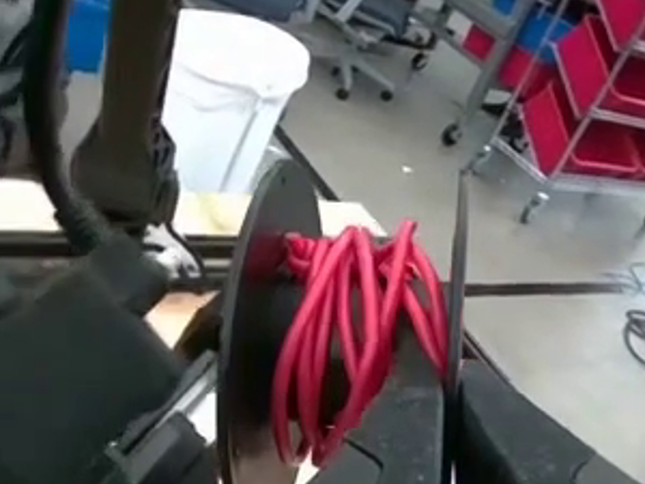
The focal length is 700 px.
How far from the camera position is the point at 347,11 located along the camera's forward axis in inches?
139.28

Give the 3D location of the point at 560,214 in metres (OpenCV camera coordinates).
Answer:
(1.220, -0.143, 3.477)

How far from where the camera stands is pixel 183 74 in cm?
173.8

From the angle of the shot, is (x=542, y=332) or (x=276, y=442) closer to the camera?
(x=276, y=442)

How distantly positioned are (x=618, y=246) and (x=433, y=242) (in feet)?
4.051

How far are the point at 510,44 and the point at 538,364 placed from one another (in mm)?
1803

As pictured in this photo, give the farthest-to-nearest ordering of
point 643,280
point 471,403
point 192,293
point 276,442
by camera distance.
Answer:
1. point 643,280
2. point 192,293
3. point 276,442
4. point 471,403

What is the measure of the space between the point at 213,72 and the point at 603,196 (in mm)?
2869

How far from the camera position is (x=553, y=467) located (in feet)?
0.216

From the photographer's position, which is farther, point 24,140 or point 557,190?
point 557,190

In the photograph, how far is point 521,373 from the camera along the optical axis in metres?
2.219

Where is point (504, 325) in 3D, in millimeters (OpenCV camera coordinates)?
(649, 299, 2420)

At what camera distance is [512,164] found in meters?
3.727

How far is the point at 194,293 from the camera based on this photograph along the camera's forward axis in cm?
71.8

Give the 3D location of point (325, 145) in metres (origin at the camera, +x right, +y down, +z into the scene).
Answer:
(0.021, -0.431, 3.141)

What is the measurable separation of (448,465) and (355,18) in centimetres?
376.5

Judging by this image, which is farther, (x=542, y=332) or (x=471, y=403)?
(x=542, y=332)

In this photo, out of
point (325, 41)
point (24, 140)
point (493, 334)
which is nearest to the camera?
point (24, 140)

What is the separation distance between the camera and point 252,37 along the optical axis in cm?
196.0

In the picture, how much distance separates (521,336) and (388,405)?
8.028 feet

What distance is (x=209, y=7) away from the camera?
2740 mm

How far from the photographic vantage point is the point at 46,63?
0.664 feet

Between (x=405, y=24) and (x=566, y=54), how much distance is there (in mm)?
934
